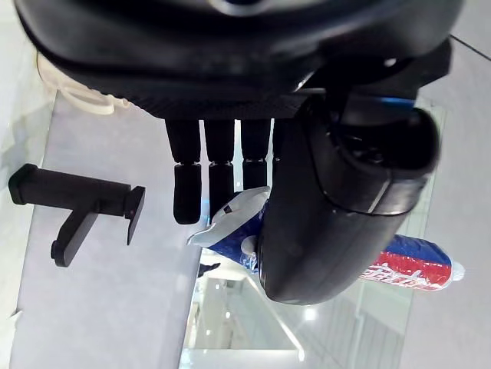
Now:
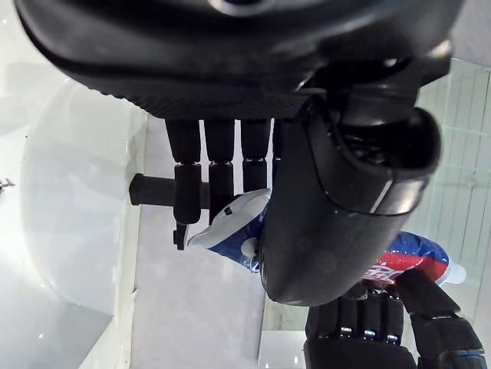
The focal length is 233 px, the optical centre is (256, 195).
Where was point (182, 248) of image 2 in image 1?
[66, 264]
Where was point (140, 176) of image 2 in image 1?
[31, 168]
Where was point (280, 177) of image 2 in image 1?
on the gripper
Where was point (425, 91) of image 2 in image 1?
hidden
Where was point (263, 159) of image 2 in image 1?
on the gripper
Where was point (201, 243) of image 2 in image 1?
moved
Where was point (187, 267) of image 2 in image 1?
[92, 284]
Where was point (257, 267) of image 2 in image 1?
on the gripper
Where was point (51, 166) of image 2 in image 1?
out of view
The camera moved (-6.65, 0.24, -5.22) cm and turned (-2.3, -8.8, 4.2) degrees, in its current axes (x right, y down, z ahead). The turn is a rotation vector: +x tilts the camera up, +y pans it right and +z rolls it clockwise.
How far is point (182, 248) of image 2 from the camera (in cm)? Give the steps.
Same point in image 1: (66, 264)
Lens distortion: small
Without the rotation = (66, 264) rotated by (2.3, 8.8, -4.2) degrees = (125, 259)
Parallax in x = 125 - 182 = -57 px
Pixels from centre = 125 - 256 = -131 px
Depth = (focal length * move right - pixels from centre * move ahead) / parallax = (233 * (-6.65) - (-131) * (-5.22)) / (-57) = (-1549.45 - 683.82) / (-57) = -2233.27 / (-57) = 39.2 cm
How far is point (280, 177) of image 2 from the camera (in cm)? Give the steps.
Same point in image 1: it moves with the camera, so can't triangulate
Depth ≈ 6.4 cm
